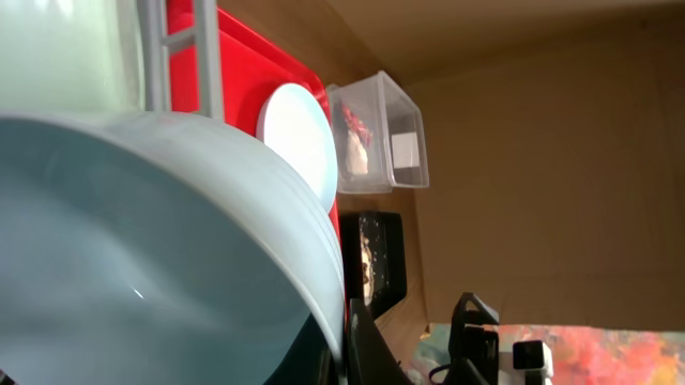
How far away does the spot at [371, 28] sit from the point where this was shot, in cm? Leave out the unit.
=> 74.9
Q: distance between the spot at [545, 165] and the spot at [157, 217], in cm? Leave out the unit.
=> 103.1
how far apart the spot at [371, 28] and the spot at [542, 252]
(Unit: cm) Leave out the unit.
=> 74.0
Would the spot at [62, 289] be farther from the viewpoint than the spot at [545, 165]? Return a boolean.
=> False
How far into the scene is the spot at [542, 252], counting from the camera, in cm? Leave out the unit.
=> 94.9
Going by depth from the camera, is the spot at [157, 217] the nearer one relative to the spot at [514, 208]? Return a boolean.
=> True
